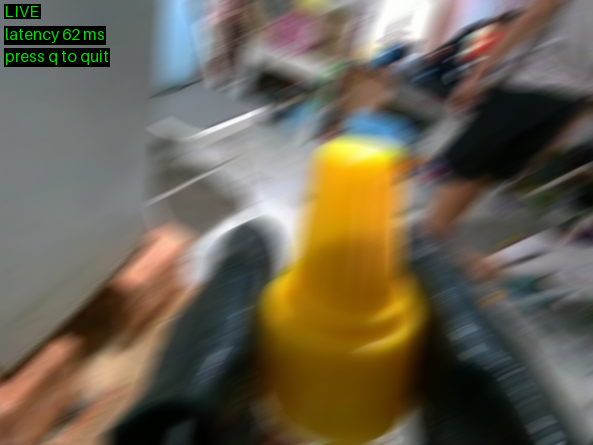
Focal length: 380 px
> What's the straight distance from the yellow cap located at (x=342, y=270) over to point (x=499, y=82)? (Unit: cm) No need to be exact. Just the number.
135
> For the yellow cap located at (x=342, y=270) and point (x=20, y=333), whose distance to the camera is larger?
point (x=20, y=333)
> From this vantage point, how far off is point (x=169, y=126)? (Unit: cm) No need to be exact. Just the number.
89
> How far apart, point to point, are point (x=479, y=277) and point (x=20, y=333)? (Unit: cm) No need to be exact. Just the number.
143
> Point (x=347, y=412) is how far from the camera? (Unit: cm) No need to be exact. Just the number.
7
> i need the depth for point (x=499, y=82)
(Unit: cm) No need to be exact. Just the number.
117
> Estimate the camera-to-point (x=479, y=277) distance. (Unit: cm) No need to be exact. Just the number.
144
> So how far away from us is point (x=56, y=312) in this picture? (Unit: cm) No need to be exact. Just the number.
62
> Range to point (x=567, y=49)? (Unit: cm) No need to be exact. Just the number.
104
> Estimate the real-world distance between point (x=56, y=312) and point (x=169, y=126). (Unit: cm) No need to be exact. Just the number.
47
